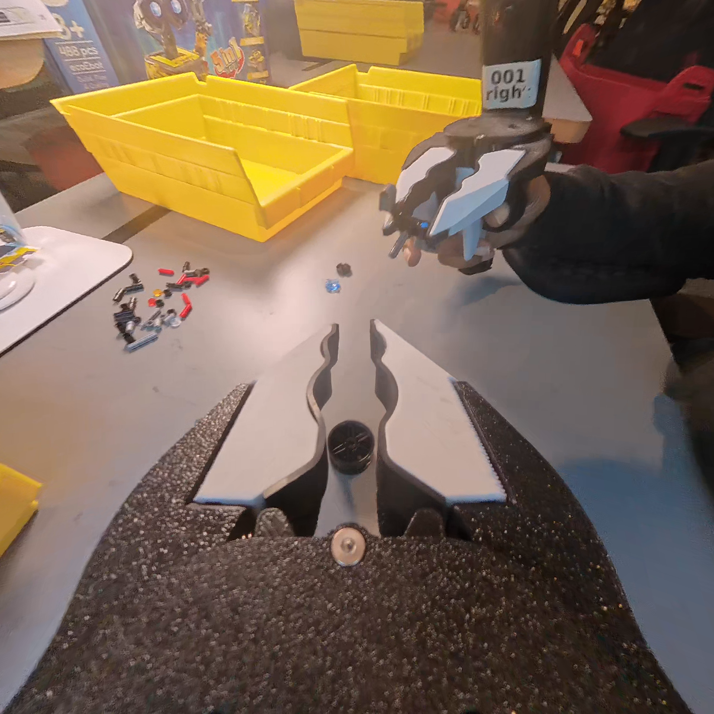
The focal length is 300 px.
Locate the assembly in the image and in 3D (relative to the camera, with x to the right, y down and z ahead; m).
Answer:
(404, 228), at (0.028, -0.076, 0.176)

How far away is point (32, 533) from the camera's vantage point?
6.80 inches

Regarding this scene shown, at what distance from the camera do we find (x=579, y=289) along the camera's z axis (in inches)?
11.89

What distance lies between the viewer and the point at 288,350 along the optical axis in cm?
26.2

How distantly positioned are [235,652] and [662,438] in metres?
0.299

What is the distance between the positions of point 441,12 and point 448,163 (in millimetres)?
3348

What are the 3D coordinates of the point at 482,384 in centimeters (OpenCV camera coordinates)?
(10.3, 2.3, 24.5)

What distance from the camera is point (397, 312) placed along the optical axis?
0.966ft

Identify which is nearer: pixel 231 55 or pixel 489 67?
pixel 489 67

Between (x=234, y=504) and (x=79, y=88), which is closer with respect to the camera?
(x=234, y=504)

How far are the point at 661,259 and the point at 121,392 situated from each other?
49.3cm

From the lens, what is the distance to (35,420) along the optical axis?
21.5cm

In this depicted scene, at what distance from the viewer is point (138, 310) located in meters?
0.287

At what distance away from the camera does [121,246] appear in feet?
1.124

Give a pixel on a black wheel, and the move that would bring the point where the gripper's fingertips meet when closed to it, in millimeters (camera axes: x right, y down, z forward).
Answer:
(350, 446), offset (-4, 72, 40)

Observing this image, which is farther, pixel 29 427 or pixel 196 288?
pixel 196 288

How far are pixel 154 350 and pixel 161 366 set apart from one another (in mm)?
21

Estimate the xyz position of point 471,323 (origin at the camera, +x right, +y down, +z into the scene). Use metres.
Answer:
(0.110, -0.032, 0.288)

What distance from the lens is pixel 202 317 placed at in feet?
0.932
